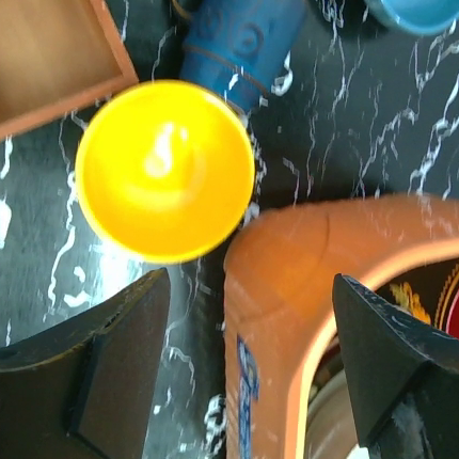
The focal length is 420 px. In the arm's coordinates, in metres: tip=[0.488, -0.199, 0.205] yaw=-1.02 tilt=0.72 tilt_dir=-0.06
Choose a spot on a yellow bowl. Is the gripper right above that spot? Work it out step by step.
Yellow bowl: at (165, 164)
Spot straight below the gripper: (151, 196)
Error right in the picture ≈ 0.011 m
Error up in the picture ≈ 0.020 m
Picture right, in the arm's axes = (cos(yaw), sin(yaw)) = (cos(-1.02), sin(-1.02)) = (0.523, -0.852)
Picture up, in the arm's axes = (-sin(yaw), cos(yaw)) = (0.852, 0.523)
Move = error right · picture right + error up · picture up = 0.011 · (0.523, -0.852) + 0.020 · (0.852, 0.523) = (0.023, 0.001) m
Goal = tip + move = (0.488, -0.199) + (0.023, 0.001) = (0.511, -0.198) m
Distance to move = √(0.023² + 0.001²) = 0.023 m
Lined up (within 0.02 m)? 0.023 ≥ 0.02, so no
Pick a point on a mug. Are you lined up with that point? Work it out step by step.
Mug: at (247, 24)
Spot straight below the gripper: (151, 196)
Error right in the picture ≈ 0.054 m
Error up in the picture ≈ 0.107 m
Picture right, in the arm's axes = (cos(yaw), sin(yaw)) = (cos(-1.02), sin(-1.02)) = (0.523, -0.852)
Picture up, in the arm's axes = (-sin(yaw), cos(yaw)) = (0.852, 0.523)
Move = error right · picture right + error up · picture up = 0.054 · (0.523, -0.852) + 0.107 · (0.852, 0.523) = (0.119, 0.010) m
Goal = tip + move = (0.488, -0.199) + (0.119, 0.010) = (0.607, -0.189) m
Distance to move = √(0.119² + 0.010²) = 0.119 m
Lined up (within 0.02 m)? 0.119 ≥ 0.02, so no
